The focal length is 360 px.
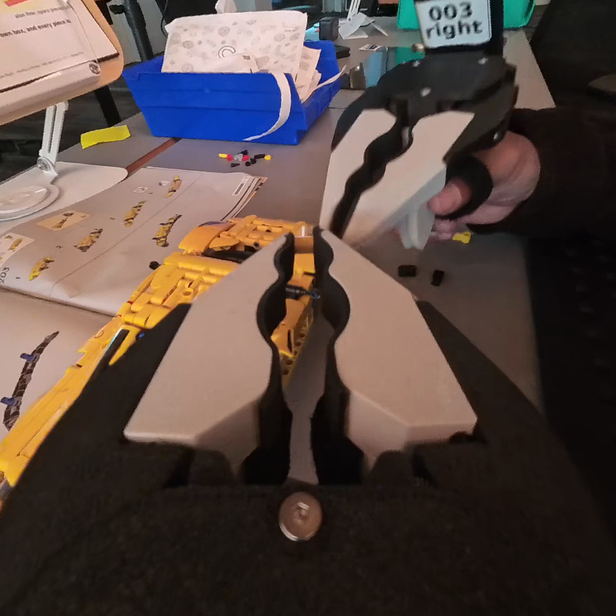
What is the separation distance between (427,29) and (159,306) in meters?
0.230

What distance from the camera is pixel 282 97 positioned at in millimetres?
431

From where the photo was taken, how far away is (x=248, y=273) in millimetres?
107

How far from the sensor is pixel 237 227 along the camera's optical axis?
1.005 ft

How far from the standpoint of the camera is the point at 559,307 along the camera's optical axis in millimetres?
255

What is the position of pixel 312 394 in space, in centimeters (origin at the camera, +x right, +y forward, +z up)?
(0.3, 24.3, -5.4)

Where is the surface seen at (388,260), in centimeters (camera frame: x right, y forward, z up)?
(7.4, 32.6, 4.7)

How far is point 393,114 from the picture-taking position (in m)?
0.197

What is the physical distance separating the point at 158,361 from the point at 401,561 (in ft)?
0.189

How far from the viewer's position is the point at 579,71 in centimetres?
89.8

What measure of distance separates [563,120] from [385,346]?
0.867 ft

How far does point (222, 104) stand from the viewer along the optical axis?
49.4 centimetres

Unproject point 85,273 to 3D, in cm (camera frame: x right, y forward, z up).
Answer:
(-20.0, 31.9, 3.4)

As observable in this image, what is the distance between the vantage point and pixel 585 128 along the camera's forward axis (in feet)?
0.771

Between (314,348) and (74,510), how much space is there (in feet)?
0.698

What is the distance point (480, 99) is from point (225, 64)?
51.1 centimetres

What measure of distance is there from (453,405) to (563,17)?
142.0 centimetres

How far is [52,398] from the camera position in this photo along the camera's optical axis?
200 millimetres
